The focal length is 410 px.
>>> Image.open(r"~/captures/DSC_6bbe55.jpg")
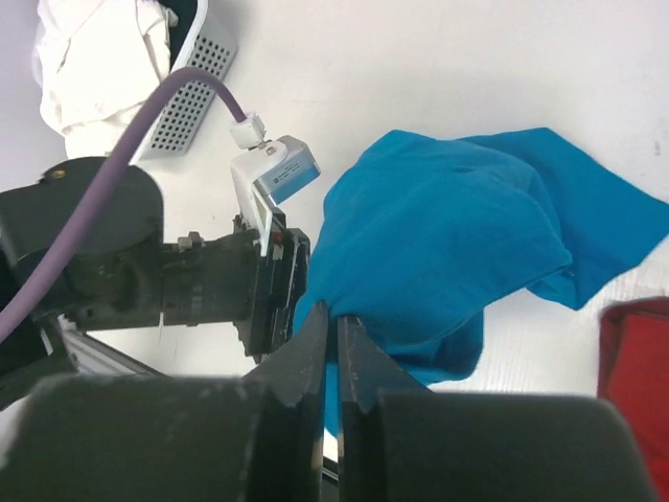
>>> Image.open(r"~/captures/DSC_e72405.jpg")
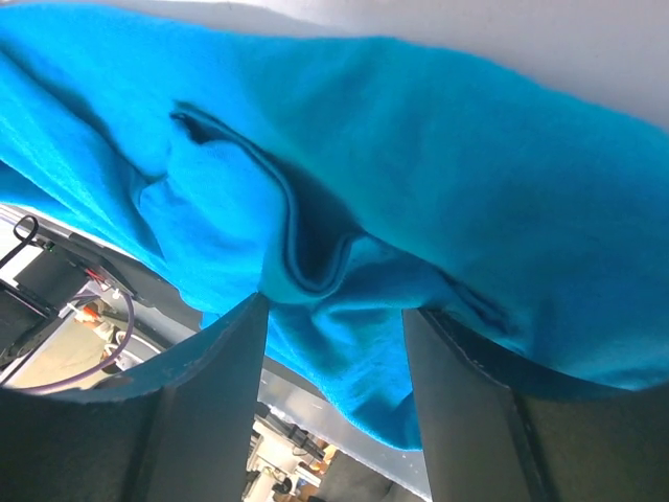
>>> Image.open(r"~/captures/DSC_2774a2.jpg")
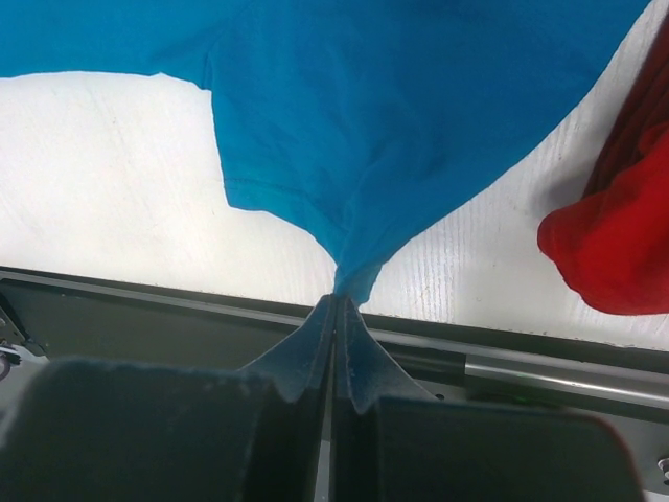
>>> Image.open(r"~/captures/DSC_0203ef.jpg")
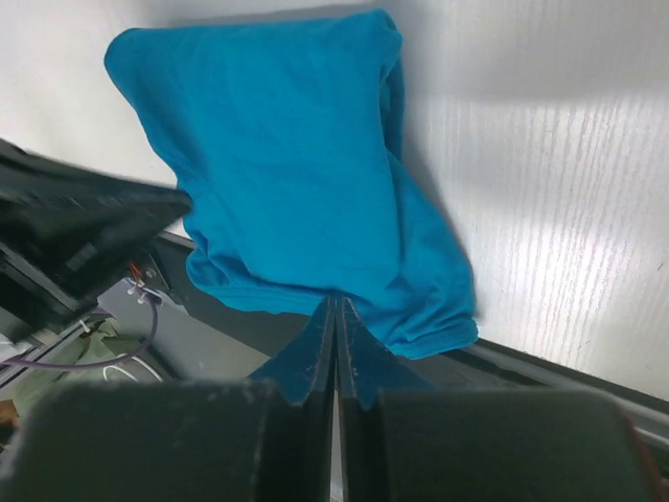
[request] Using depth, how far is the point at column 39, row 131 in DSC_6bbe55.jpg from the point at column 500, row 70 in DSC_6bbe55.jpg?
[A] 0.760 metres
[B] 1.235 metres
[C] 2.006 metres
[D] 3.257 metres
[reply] [A] 0.760 metres
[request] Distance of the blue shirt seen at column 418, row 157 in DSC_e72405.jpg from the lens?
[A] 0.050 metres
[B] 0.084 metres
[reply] [B] 0.084 metres
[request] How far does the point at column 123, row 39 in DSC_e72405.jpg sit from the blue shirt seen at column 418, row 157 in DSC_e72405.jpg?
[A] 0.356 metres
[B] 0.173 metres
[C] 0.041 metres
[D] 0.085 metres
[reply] [D] 0.085 metres
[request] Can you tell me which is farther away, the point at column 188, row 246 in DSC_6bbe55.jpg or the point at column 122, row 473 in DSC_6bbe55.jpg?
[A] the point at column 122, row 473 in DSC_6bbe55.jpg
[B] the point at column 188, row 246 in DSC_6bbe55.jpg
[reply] [B] the point at column 188, row 246 in DSC_6bbe55.jpg
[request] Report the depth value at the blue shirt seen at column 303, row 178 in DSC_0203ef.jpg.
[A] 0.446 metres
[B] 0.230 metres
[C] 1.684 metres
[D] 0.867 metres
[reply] [B] 0.230 metres
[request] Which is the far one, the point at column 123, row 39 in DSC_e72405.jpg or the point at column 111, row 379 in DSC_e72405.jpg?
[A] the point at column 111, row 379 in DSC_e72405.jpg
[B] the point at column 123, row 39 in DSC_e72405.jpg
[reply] [B] the point at column 123, row 39 in DSC_e72405.jpg
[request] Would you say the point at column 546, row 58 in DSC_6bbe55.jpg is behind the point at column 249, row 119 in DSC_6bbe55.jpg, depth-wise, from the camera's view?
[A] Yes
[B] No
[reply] [A] Yes
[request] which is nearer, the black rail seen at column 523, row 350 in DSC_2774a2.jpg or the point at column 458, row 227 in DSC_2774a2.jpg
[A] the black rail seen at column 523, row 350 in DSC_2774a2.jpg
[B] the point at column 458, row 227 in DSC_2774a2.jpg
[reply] [B] the point at column 458, row 227 in DSC_2774a2.jpg
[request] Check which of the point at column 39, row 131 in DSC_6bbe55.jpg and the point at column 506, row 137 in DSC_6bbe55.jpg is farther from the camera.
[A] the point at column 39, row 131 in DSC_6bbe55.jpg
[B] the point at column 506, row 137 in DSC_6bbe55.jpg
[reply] [A] the point at column 39, row 131 in DSC_6bbe55.jpg
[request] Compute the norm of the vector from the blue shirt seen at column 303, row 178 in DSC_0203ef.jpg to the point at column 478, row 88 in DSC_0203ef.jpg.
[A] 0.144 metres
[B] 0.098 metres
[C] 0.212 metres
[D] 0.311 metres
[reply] [B] 0.098 metres
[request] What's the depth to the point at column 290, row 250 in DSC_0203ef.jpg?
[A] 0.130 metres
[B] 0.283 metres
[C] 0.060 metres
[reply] [B] 0.283 metres
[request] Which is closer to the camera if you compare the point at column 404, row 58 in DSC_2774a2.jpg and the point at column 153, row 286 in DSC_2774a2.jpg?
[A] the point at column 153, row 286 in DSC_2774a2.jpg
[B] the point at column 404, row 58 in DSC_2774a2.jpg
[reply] [B] the point at column 404, row 58 in DSC_2774a2.jpg
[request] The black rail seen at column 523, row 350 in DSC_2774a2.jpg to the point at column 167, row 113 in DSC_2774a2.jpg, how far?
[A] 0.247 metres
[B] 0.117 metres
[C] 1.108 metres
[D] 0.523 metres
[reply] [A] 0.247 metres
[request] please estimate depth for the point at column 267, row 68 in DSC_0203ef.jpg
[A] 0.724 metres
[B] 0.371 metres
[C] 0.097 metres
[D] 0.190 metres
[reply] [D] 0.190 metres
